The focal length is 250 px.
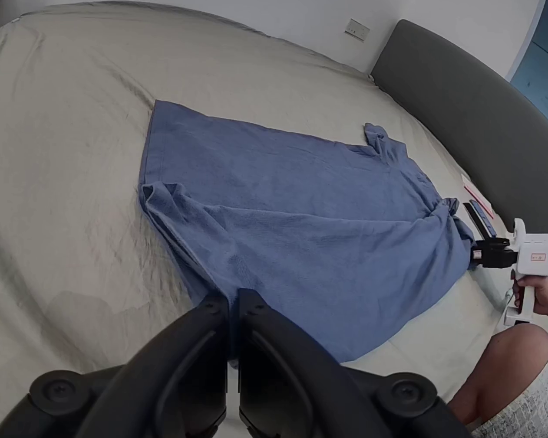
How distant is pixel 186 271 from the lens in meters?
0.20

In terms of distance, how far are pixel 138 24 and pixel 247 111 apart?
0.59m

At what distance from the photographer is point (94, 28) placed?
0.43 m

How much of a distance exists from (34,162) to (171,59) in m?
0.41

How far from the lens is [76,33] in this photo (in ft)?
1.24

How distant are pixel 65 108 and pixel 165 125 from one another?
6.15 inches

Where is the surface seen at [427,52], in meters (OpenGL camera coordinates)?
(0.922, 0.880, -1.015)

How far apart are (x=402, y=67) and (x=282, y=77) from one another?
108.2cm

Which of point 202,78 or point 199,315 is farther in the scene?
point 202,78

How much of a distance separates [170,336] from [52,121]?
33.1 centimetres

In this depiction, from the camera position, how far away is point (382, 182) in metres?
0.46

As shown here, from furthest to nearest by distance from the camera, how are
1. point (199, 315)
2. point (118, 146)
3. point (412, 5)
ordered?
point (412, 5) → point (118, 146) → point (199, 315)

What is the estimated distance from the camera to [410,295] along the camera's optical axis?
29.6 centimetres

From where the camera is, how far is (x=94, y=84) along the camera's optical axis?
0.942ft

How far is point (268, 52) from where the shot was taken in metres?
0.78

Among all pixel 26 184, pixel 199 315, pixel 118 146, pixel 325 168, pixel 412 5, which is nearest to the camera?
pixel 199 315

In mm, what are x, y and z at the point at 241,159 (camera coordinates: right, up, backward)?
(-43, 78, -318)

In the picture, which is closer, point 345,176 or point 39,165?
point 39,165

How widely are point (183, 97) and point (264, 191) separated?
227mm

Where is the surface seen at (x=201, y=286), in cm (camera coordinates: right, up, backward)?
(-5.7, -5.6, -19.1)

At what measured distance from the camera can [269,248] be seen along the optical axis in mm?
248

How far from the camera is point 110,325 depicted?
14.6cm

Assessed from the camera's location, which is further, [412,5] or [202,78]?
[412,5]
